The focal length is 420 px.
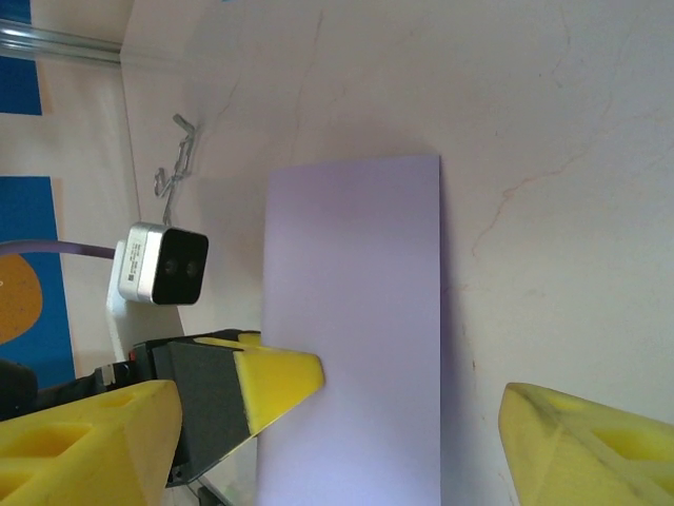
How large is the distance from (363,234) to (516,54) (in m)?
0.096

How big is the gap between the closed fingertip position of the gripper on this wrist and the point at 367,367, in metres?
0.097

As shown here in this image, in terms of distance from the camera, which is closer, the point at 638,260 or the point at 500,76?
the point at 638,260

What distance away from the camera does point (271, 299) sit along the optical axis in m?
0.213

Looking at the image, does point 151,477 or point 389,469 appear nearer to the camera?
point 151,477

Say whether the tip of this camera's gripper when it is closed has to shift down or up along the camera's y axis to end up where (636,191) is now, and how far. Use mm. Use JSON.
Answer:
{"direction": "up", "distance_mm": 53}

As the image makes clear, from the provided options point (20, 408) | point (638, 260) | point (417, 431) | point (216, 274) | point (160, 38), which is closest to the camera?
point (638, 260)

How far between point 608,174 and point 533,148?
2.8 centimetres

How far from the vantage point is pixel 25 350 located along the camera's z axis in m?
0.647

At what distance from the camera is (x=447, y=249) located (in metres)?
0.188

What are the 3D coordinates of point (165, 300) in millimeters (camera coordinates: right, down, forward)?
(-92, 26, 225)

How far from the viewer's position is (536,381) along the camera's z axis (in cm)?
15.9

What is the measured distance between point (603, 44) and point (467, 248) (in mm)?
85

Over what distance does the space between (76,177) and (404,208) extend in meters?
0.732

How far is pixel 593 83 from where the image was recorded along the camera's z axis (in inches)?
5.23

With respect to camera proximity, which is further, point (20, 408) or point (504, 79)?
point (20, 408)

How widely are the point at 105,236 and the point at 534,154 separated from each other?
2.500 ft

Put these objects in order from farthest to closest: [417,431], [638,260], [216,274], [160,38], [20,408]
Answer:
[160,38]
[216,274]
[20,408]
[417,431]
[638,260]

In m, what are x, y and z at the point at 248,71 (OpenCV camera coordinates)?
(-0.070, -0.147, 0.334)

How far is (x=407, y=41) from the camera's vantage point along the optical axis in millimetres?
195

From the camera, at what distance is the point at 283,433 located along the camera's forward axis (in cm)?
19.9

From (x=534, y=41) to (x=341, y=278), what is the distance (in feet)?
0.402

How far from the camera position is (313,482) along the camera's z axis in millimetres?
191

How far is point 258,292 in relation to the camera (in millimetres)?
359

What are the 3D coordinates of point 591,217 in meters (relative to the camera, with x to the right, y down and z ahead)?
(0.086, -0.012, 0.137)

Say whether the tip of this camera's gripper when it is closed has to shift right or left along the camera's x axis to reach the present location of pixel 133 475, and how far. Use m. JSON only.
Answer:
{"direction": "left", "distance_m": 0.038}

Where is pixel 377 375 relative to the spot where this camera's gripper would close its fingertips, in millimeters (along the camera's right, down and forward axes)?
(18, 22, 93)
